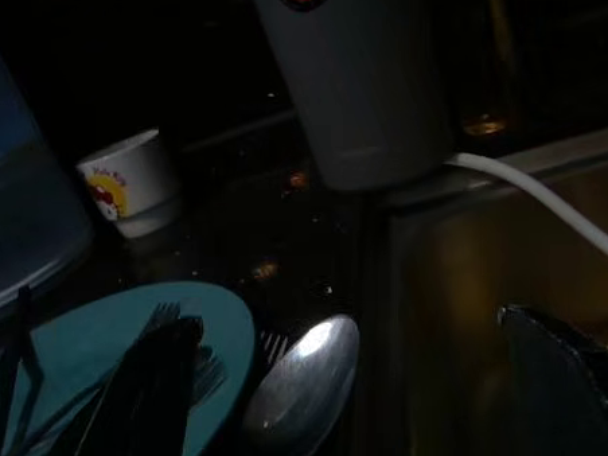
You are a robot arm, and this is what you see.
From the camera's viewpoint, the closer of the spot at (264, 143) and the spot at (509, 41) is the spot at (509, 41).
From the camera's viewpoint, the closer of the spot at (546, 346) and the spot at (115, 198) is the spot at (546, 346).
In this image, the depth of the spot at (61, 260) is roughly 481 millimetres.
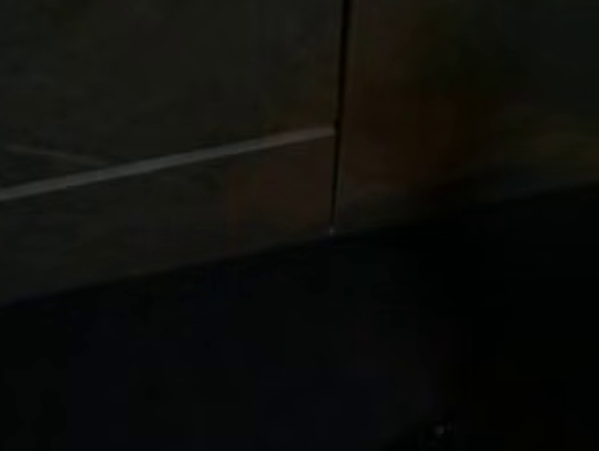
From the camera's viewpoint, the closer of the spot at (521, 26) and the spot at (104, 41) is the spot at (104, 41).
From the camera's viewpoint, the closer of the spot at (57, 120) and the spot at (65, 432) is the spot at (57, 120).
In this image, the depth of the spot at (268, 420) is roughly 603 millimetres.
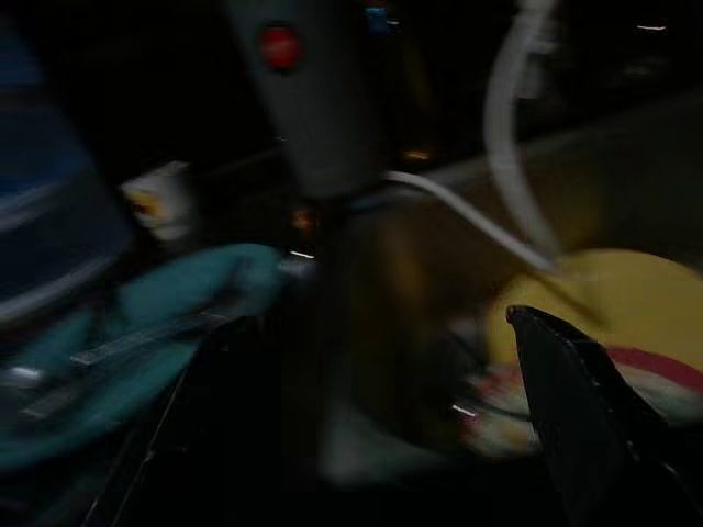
From the camera's viewpoint, the closer of the spot at (424, 102) and the spot at (253, 35) is the spot at (253, 35).
From the camera's viewpoint, the closer of the spot at (698, 332) and the spot at (68, 391) is the spot at (68, 391).
In this image, the depth of the spot at (37, 101) is roughly 526 millimetres.
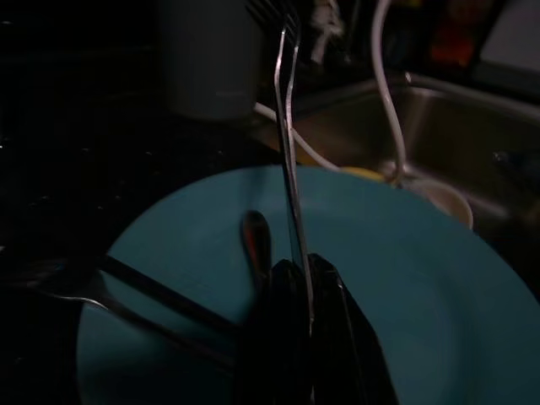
From the camera's viewpoint, the closer of the spot at (200, 281) and the spot at (488, 103) is the spot at (200, 281).
From the camera's viewpoint, the closer of the spot at (358, 95) and the spot at (134, 261) is the spot at (134, 261).
In this image, the depth of the spot at (98, 206) is roughly 242 millimetres.
